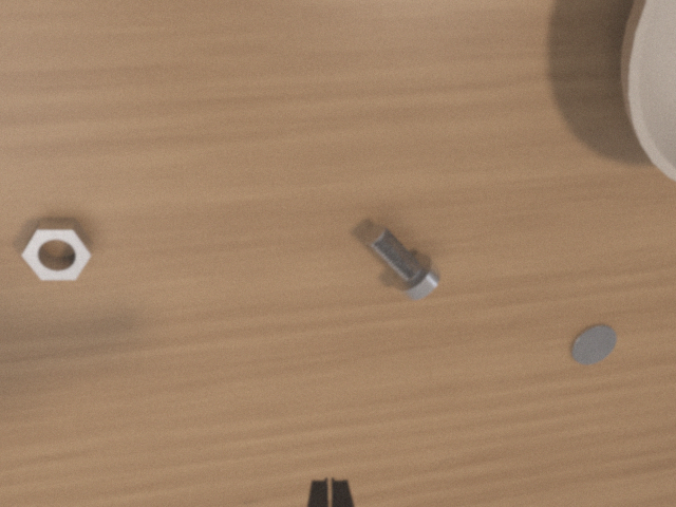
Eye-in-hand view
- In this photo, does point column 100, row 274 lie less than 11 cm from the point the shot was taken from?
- no
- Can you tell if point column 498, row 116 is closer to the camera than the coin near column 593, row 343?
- yes
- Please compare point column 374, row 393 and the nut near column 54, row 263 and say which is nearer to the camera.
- the nut near column 54, row 263
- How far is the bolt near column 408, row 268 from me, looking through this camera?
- 21.7 cm
